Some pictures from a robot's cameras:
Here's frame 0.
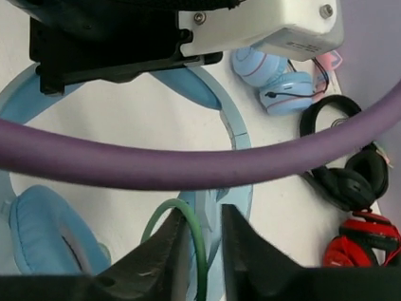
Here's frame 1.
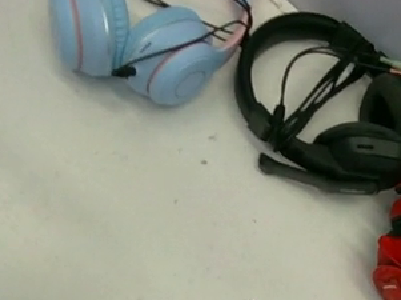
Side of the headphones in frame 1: right.
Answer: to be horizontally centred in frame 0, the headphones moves left.
